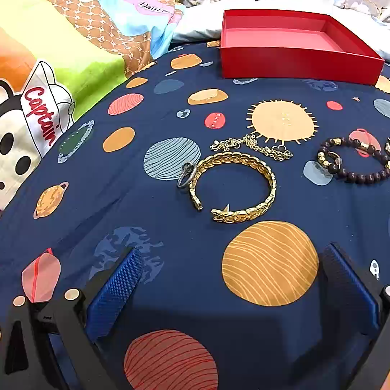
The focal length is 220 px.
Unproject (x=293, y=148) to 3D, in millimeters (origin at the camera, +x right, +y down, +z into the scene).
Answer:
(80, -38, 165)

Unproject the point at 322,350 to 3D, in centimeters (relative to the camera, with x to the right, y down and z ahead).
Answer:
(5.8, 8.0, 7.6)

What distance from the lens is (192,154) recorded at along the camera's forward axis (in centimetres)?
17.7

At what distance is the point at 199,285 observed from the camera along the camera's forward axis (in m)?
0.113

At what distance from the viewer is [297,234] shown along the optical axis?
120mm

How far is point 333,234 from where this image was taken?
4.49 inches

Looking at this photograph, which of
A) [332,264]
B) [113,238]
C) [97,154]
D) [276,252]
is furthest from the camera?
[97,154]

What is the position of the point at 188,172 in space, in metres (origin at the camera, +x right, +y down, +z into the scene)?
(-0.005, -0.016, 0.162)

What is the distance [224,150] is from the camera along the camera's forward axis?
0.173 m

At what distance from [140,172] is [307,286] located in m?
0.141

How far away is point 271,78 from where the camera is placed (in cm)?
25.3

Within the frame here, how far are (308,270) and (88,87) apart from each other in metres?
0.343

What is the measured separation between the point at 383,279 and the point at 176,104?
0.248 meters

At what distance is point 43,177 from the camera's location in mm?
198

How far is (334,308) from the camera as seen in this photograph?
0.088 meters

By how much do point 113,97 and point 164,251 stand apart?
25.2 centimetres

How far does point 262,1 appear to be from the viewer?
774 mm

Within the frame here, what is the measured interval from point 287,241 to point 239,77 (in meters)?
0.233

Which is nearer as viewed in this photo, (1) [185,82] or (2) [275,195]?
(2) [275,195]

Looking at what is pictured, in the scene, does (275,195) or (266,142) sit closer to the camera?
(275,195)

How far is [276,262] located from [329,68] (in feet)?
0.876

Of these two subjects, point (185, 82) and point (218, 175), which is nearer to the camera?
point (218, 175)

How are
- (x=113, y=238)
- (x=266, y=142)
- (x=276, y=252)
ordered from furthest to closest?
(x=266, y=142), (x=113, y=238), (x=276, y=252)
